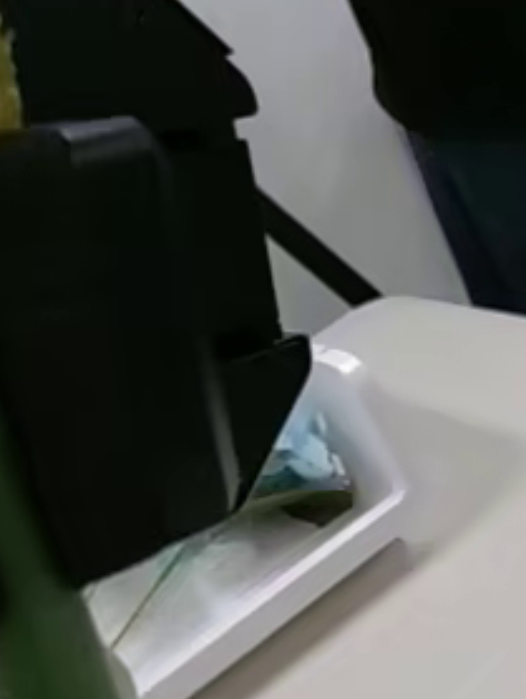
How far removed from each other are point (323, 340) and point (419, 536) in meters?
0.383

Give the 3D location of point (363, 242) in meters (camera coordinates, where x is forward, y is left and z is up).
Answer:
(2.363, -0.230, 0.240)

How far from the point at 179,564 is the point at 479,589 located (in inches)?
9.54

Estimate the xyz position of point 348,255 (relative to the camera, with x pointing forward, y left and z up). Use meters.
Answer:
(2.360, -0.196, 0.212)

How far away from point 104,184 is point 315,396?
1.869 ft

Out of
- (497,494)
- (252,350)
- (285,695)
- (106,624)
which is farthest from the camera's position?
(106,624)

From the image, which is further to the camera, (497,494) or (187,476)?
(497,494)

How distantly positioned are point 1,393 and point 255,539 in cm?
63.0

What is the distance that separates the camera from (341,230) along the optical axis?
91.90 inches

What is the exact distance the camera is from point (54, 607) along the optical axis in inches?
2.99

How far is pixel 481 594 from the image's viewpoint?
545 millimetres

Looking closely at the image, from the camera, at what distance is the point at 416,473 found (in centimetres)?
68.8

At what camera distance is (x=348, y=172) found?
230.8 centimetres

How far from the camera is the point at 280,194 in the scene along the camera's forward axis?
2261 mm

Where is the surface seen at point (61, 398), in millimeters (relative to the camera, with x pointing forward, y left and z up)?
(73, 15, -4)

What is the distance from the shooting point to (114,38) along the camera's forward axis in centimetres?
11.6

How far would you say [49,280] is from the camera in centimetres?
7.3

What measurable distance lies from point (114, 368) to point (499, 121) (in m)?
1.071

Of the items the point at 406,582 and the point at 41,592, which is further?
the point at 406,582

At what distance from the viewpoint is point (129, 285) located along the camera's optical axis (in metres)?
0.076

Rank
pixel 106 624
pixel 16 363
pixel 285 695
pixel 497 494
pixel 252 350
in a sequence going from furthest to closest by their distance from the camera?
1. pixel 106 624
2. pixel 497 494
3. pixel 285 695
4. pixel 252 350
5. pixel 16 363

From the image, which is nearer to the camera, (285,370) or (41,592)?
(41,592)

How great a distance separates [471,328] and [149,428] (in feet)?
2.621
